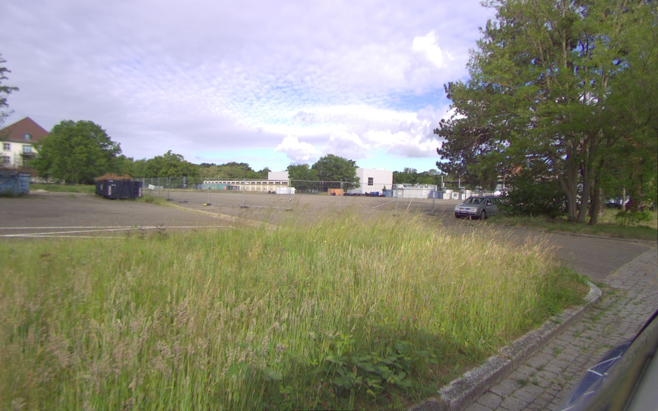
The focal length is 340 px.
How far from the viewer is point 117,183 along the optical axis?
2709 centimetres

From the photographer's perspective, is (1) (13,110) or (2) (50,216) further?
(1) (13,110)

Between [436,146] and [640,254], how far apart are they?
775 inches

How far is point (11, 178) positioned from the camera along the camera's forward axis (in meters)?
23.1

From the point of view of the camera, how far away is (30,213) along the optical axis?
39.7ft

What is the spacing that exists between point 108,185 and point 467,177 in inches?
1096

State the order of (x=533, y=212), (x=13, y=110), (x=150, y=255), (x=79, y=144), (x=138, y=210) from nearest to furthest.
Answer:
(x=150, y=255) → (x=138, y=210) → (x=533, y=212) → (x=13, y=110) → (x=79, y=144)

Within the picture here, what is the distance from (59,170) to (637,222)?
81.1m

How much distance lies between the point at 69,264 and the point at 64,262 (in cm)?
9

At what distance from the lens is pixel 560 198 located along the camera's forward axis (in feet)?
61.7

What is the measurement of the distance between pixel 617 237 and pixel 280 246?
15061 millimetres

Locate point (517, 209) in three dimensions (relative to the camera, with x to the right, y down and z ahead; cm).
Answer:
(1061, 43, 1874)

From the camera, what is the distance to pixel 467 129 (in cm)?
2530

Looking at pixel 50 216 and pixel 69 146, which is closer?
pixel 50 216

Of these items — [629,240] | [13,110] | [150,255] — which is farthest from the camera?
[13,110]

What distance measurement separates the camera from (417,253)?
20.6 feet

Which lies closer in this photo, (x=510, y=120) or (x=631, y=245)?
(x=631, y=245)

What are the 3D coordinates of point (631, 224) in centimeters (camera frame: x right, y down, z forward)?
(1507, 109, 1670)

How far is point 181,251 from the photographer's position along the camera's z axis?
18.0 feet

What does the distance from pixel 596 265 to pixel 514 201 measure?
41.1ft

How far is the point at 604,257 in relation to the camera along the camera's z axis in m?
8.96

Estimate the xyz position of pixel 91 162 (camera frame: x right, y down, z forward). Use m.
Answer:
(-44.91, -7.23, 65.62)

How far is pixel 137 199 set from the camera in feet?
88.0
